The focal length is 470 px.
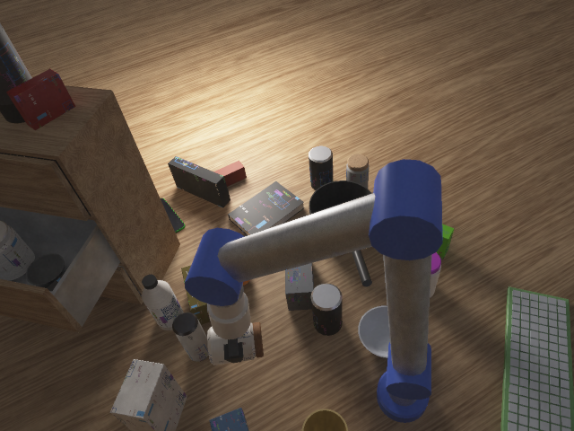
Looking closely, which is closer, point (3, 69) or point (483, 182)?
point (3, 69)

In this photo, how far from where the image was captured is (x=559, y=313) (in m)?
1.02

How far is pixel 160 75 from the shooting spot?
1819 millimetres

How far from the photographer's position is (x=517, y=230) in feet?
3.92

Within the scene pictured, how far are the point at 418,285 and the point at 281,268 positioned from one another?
0.580 feet

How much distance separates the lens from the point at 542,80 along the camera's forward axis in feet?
5.22

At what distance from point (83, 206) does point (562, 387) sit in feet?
3.28

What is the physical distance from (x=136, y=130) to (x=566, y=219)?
4.387ft

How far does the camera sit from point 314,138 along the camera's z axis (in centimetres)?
150.1

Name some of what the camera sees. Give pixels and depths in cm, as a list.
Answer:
- keyboard [537, 364]: 95.7 cm
- box [199, 181]: 131.0 cm
- jar [0, 250]: 96.4 cm
- can [191, 336]: 95.9 cm

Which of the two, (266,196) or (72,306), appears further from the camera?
(266,196)

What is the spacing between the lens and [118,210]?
97.7 cm

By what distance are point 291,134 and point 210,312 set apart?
2.871ft

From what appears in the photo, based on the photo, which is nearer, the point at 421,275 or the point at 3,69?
the point at 421,275

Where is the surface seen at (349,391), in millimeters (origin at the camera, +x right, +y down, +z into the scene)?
(130, 365, 974)

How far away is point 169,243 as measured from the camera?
1207mm

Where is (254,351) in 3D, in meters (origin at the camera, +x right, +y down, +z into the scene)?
(-0.061, 0.253, 0.876)

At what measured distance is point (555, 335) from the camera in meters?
0.99
